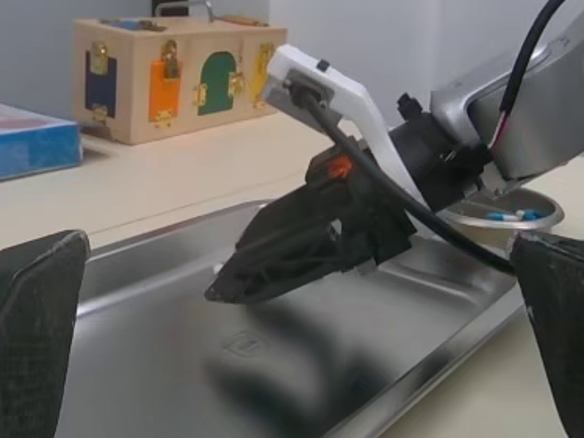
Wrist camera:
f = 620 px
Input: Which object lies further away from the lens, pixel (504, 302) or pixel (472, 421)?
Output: Pixel (504, 302)
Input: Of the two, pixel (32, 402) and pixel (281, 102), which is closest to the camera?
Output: Pixel (32, 402)
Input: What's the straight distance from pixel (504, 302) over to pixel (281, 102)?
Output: 5.6 in
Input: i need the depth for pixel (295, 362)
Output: 11.3 in
